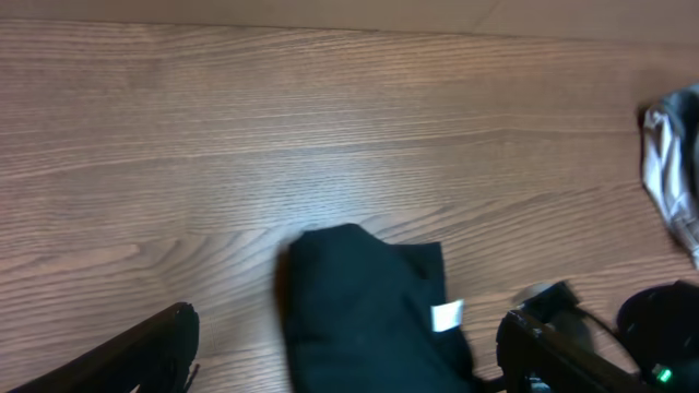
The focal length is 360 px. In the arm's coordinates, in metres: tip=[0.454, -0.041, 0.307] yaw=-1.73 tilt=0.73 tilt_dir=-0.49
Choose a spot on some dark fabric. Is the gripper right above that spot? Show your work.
Dark fabric: pixel (365, 347)
Spot straight below the gripper: (268, 288)
Error right in the image ≈ 0.085 m
Error up in the image ≈ -0.051 m
Image right, in the arm's axes = (cos(yaw), sin(yaw)) = (cos(-1.73), sin(-1.73)) = (-0.159, -0.987)
Image up, in the arm's axes = (-sin(yaw), cos(yaw)) = (0.987, -0.159)
Move = error right × image right + error up × image up = 0.085 × (-0.159, -0.987) + (-0.051) × (0.987, -0.159) = (-0.064, -0.076) m
New position = tip + move = (0.454, -0.041) + (-0.064, -0.076) = (0.390, -0.117) m
Distance to move = √((-0.064)² + (-0.076)²) = 0.099 m
Lined up (within 0.02 m)? 0.099 ≥ 0.02, so no
